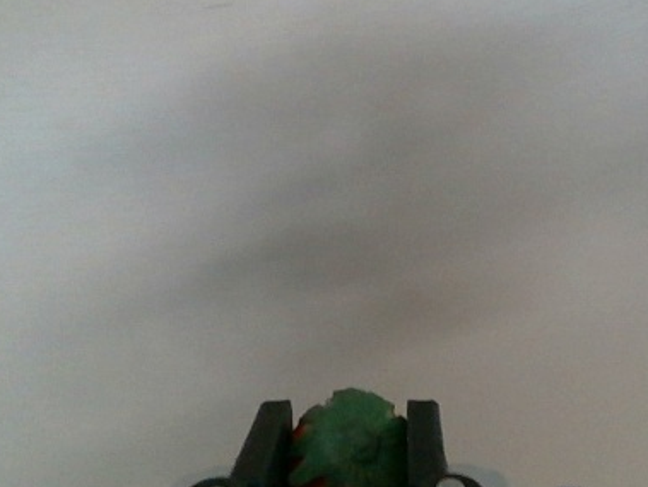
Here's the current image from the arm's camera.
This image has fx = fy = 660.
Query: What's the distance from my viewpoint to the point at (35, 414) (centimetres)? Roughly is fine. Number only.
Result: 38
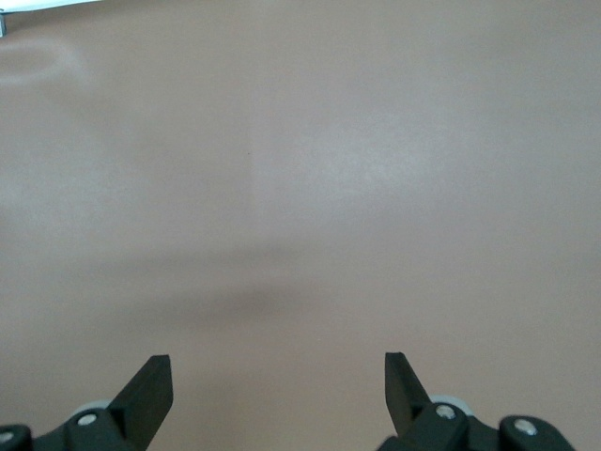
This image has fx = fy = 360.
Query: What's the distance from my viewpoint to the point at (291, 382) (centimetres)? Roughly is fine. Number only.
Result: 67
